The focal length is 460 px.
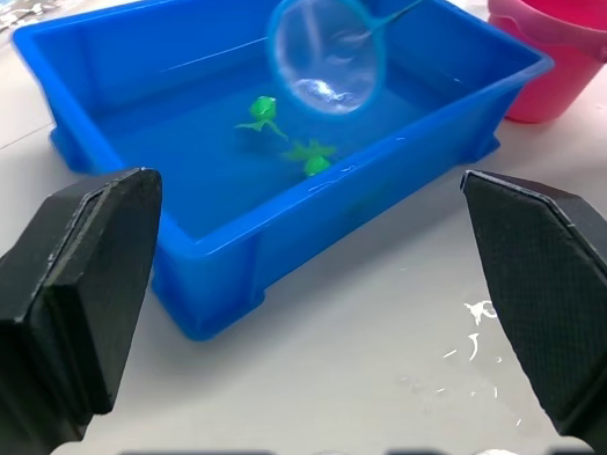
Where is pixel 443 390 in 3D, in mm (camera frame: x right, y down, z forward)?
(70, 82, 233)

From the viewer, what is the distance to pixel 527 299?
3.06 inches

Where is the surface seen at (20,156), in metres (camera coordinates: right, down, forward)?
(-0.190, -0.047, 0.296)

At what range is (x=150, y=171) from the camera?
0.295ft

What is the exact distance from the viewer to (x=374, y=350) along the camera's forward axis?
0.790 ft

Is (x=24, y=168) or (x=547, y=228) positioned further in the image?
(x=24, y=168)

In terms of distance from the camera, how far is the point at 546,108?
37.8 centimetres

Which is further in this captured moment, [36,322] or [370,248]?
[370,248]

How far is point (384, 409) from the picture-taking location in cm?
22.2

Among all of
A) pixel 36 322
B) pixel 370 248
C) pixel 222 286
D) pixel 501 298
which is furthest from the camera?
pixel 370 248

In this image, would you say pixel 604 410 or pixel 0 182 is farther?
pixel 0 182

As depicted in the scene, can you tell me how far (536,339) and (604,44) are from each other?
1.141 feet

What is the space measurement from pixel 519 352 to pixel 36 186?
29.4 centimetres

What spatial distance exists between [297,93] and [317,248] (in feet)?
0.329

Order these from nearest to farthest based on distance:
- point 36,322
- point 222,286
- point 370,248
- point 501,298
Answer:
point 36,322
point 501,298
point 222,286
point 370,248

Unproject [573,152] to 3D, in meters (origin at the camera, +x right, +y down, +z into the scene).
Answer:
(0.222, -0.062, 0.375)

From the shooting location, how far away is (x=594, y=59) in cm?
33.8

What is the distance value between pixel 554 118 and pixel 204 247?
1.156 ft

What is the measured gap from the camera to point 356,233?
28.4cm

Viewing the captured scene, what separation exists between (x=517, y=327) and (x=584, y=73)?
35.0 centimetres

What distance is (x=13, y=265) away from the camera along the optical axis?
5.9cm

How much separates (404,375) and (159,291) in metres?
0.131

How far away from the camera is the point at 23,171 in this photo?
29.0cm
